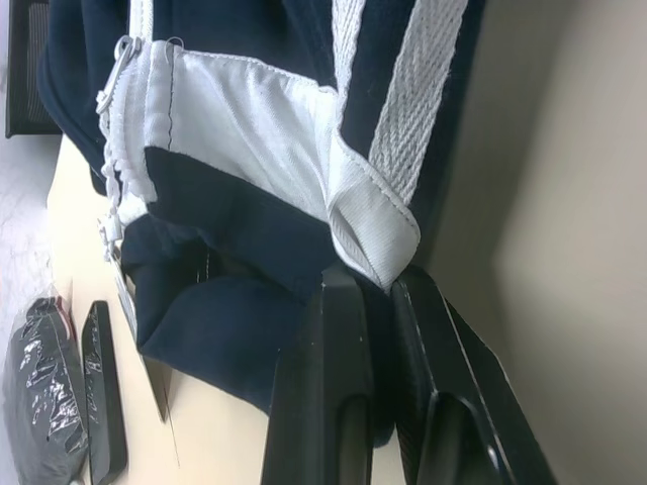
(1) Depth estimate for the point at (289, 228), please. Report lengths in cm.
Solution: 10.8 cm, roughly.
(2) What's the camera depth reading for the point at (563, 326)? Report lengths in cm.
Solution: Maybe 7.2 cm.
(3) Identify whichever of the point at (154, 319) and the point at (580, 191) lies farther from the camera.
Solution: Looks like the point at (154, 319).
